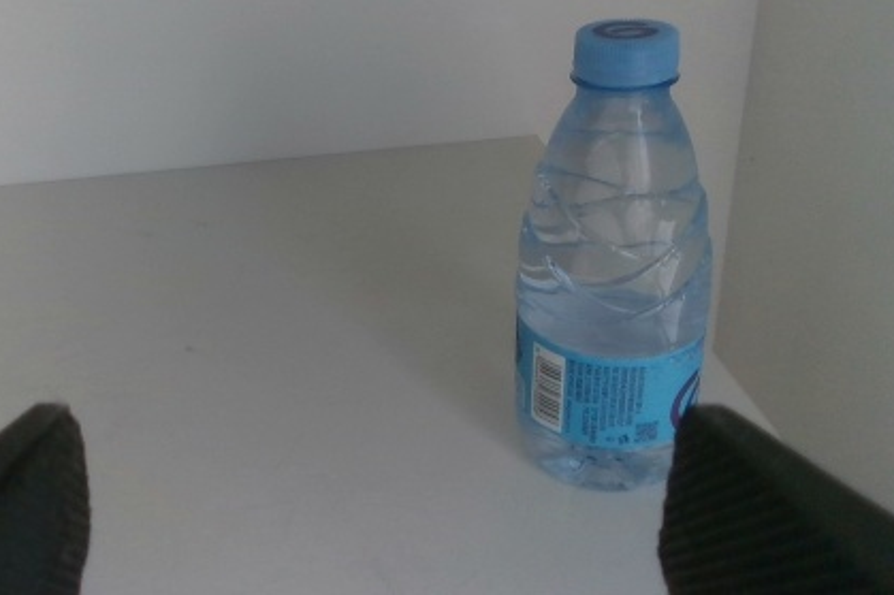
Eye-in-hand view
distance, fingertips to the bottle = 21.6 centimeters
vertical aim offset for the blue cap, gripper frame = up by 1.4 centimeters
required lateral move for the blue cap = right
the blue cap camera depth = 29.9 centimeters
